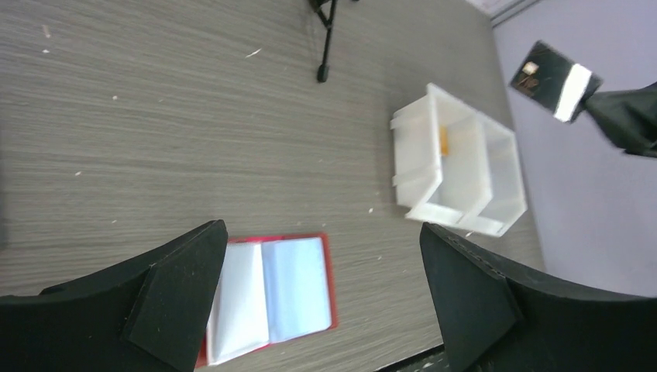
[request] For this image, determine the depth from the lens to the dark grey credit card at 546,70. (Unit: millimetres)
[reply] ~345 mm
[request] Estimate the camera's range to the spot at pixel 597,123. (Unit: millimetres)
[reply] ~364 mm
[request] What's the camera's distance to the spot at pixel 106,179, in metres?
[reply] ~0.27 m
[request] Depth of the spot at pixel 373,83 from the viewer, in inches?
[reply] ~20 in
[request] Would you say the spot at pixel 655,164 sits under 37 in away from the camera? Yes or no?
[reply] yes
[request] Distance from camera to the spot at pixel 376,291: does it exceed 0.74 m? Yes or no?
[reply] no
